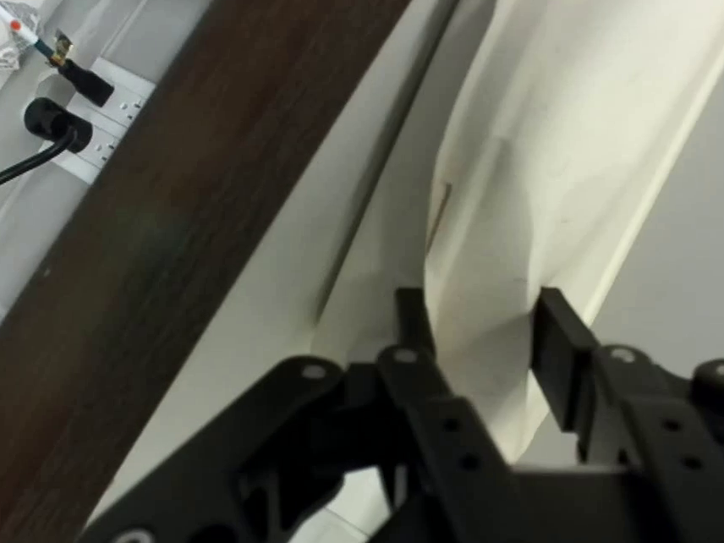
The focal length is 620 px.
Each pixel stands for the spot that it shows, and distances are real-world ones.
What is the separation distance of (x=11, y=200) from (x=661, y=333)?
1.967 feet

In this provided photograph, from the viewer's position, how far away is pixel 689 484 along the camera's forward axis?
8.4 cm

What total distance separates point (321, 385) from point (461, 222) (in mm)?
64

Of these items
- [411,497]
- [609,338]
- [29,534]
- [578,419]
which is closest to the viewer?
[411,497]

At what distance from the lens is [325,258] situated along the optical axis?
7.61 inches

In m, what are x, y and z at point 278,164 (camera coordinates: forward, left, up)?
(0.164, 0.022, 0.028)

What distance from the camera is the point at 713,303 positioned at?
420 mm

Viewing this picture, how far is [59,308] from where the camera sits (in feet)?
0.560

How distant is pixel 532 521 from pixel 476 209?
0.310ft

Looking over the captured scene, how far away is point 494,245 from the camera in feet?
0.518

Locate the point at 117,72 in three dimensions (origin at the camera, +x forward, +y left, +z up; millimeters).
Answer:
(617, 244, 199)

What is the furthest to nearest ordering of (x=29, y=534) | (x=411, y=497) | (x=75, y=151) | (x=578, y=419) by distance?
(x=75, y=151) → (x=29, y=534) → (x=578, y=419) → (x=411, y=497)

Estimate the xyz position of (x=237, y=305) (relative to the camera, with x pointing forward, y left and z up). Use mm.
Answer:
(164, 33, -9)

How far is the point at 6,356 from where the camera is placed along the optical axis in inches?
6.76

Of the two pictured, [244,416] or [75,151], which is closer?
[244,416]

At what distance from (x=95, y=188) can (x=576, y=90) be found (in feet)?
0.435

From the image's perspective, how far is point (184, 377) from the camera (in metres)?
0.160

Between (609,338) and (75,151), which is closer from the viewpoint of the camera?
(609,338)

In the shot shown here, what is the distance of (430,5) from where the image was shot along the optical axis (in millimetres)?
172

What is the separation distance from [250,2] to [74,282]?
94 millimetres

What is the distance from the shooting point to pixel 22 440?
0.164 metres

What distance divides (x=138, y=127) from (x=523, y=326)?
122 mm

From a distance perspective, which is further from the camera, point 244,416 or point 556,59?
point 556,59
